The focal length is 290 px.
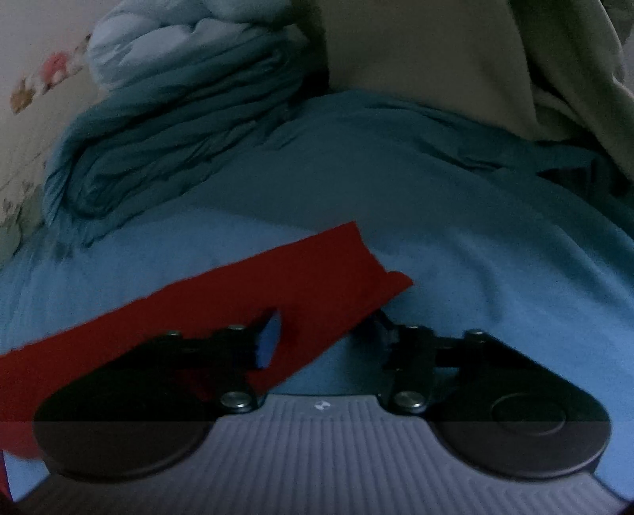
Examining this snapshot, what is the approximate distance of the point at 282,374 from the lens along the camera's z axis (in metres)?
0.116

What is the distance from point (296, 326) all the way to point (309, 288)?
2.2cm

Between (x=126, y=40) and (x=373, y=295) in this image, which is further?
(x=126, y=40)

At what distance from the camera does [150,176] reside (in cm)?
36.9

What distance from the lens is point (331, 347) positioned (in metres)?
0.125

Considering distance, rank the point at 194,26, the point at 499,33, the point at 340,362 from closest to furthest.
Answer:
the point at 340,362
the point at 499,33
the point at 194,26

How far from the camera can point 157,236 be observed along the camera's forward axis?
0.265 meters

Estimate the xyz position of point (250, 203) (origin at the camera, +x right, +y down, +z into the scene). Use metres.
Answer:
(-0.069, -0.046, 0.272)

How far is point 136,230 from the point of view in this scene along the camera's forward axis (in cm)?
29.4

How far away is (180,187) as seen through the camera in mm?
382

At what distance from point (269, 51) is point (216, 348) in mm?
568

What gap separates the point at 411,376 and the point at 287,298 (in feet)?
0.289

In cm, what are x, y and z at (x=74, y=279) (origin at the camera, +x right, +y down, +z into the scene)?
(-27.0, 2.9, 23.7)

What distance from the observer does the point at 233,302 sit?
14.8 centimetres

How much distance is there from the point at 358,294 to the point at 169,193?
0.345 meters

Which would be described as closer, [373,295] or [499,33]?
[373,295]

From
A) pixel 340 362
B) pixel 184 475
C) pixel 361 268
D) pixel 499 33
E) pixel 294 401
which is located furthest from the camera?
pixel 499 33

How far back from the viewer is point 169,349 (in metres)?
0.079

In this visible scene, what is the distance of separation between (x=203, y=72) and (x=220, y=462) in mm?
512

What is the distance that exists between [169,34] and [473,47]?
1.475 ft

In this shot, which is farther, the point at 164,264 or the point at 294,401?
the point at 164,264

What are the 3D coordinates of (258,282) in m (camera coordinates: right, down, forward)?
(-0.035, 0.016, 0.156)

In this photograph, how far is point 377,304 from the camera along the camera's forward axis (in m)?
0.133
